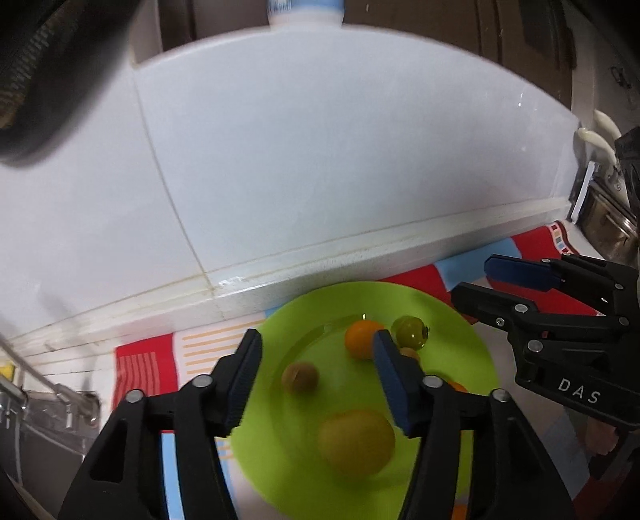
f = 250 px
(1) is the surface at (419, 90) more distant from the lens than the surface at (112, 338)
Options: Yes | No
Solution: No
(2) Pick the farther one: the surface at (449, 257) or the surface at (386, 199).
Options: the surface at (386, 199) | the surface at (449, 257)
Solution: the surface at (449, 257)
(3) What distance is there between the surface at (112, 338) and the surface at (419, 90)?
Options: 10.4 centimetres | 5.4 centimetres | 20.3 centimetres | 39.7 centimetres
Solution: 39.7 centimetres
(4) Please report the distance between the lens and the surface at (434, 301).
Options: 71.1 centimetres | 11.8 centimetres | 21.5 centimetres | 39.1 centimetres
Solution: 21.5 centimetres
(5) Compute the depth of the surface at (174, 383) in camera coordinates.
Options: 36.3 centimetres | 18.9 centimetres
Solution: 18.9 centimetres
